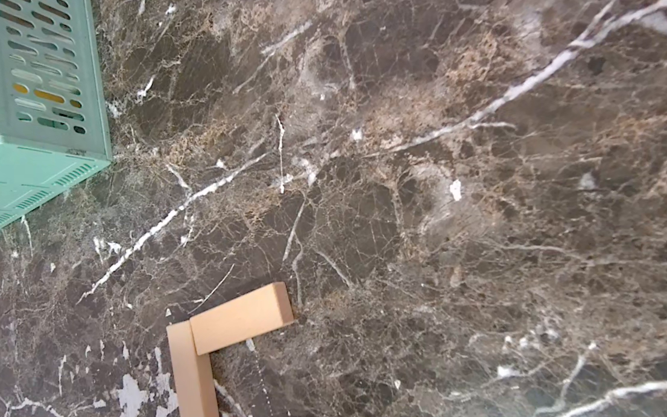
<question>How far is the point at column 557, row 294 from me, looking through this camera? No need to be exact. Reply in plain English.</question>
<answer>Close to 207 mm.</answer>
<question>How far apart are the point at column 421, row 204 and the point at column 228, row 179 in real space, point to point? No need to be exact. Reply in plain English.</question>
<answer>I'd say 162 mm.</answer>
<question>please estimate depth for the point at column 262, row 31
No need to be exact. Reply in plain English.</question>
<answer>323 mm, roughly.</answer>
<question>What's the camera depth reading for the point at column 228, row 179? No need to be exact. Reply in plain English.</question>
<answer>The camera is 332 mm from the point at column 228, row 179.</answer>
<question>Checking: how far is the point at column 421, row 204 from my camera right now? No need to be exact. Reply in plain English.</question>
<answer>Looks like 249 mm.</answer>
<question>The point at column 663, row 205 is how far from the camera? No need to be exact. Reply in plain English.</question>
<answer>187 mm.</answer>
